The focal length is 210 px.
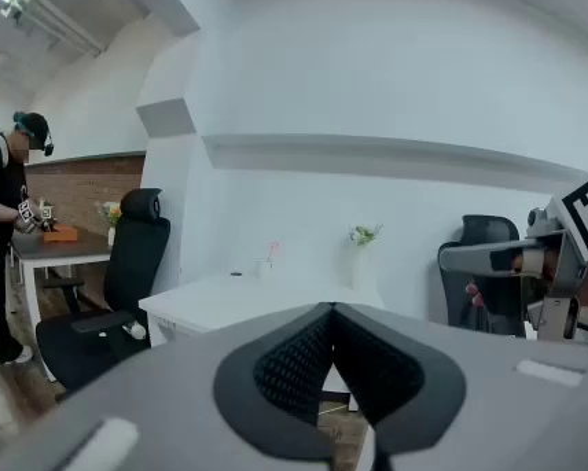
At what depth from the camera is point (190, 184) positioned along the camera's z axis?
1.040 m

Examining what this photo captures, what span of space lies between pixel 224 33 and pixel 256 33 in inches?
8.71

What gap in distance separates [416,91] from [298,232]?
92.8 centimetres

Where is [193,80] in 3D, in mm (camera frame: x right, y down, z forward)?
(-560, -774, 866)

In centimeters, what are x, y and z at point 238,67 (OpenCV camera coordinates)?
(-36.0, -94.2, 96.2)

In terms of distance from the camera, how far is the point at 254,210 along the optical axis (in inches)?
44.68

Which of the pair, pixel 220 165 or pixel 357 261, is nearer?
pixel 357 261

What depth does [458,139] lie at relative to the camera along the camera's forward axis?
685 millimetres

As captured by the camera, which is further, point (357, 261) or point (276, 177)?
point (276, 177)

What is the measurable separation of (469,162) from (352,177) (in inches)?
25.89

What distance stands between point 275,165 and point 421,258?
0.911 metres

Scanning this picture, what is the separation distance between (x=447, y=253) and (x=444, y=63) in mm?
1173

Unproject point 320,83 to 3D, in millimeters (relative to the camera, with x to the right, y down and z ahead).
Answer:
(110, -744, 841)

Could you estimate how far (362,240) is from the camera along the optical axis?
0.872m

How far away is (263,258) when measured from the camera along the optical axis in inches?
44.75

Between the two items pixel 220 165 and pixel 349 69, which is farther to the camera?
pixel 220 165

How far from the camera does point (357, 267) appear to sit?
3.095 ft

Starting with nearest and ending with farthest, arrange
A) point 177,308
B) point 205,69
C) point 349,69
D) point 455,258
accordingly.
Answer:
point 455,258 < point 177,308 < point 349,69 < point 205,69

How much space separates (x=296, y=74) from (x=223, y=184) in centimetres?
73.3

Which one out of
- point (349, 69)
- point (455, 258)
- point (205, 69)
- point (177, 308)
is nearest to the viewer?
point (455, 258)

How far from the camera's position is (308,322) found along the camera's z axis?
0.093m

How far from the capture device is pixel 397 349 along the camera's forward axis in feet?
0.212

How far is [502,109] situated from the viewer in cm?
59.5
